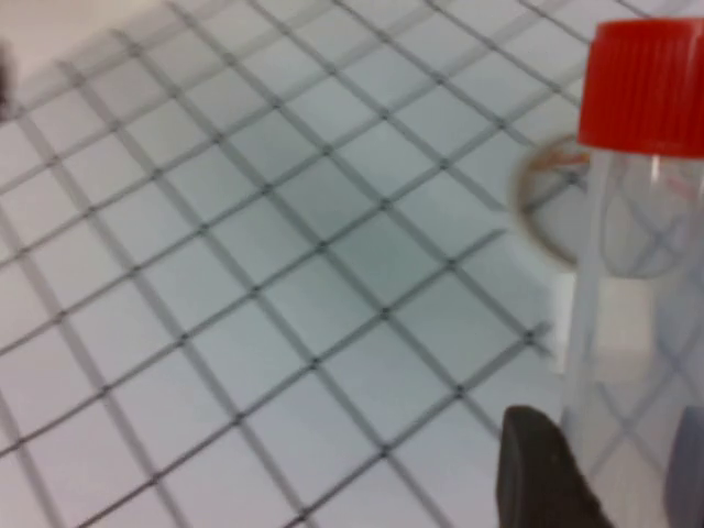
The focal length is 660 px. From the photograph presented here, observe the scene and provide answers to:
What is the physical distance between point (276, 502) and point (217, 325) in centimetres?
8.7

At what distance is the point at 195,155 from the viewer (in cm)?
36.4

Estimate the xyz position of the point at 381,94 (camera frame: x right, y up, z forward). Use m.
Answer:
(0.021, 0.100, 0.376)

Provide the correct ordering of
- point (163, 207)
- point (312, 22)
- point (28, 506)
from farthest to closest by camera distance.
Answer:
point (312, 22), point (163, 207), point (28, 506)

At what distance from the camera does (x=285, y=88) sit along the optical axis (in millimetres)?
386

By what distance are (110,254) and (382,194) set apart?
140 mm

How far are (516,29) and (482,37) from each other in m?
0.020

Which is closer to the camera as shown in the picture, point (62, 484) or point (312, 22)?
point (62, 484)

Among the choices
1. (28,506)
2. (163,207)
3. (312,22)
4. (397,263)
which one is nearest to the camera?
(28,506)

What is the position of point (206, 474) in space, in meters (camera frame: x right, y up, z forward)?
(-0.055, -0.082, 0.269)

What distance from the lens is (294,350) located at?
0.972 ft

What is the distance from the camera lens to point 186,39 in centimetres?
41.6

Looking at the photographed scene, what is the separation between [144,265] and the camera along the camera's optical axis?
331mm

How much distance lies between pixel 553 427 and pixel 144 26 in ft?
1.321

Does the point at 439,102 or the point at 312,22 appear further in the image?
the point at 312,22

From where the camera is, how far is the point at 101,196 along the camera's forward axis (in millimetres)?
357

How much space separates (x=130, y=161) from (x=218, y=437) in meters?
0.171

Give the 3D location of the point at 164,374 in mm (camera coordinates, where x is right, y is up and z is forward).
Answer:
(-80, -46, 297)

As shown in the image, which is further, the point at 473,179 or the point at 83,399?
the point at 473,179

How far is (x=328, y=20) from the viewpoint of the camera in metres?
0.414

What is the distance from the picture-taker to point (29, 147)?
381 mm

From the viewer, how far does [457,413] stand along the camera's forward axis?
0.893 ft

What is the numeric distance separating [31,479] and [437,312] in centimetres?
18.6
